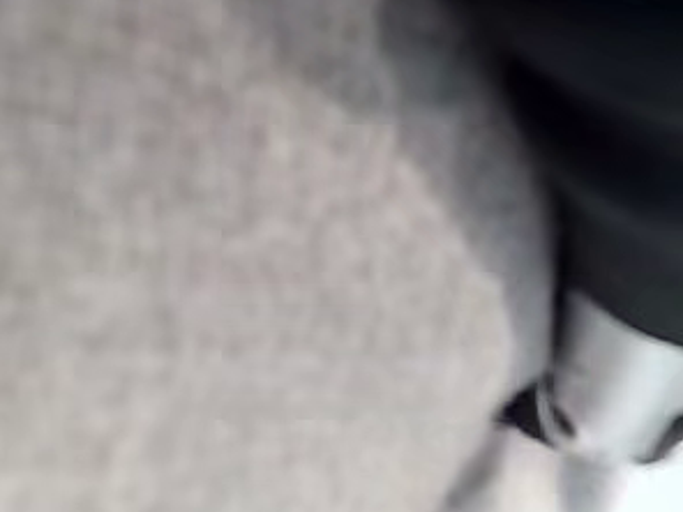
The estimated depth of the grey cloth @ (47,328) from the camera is 56 millimeters.
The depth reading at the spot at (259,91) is 63 millimeters.
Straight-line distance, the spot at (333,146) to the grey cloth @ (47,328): 29 millimeters.
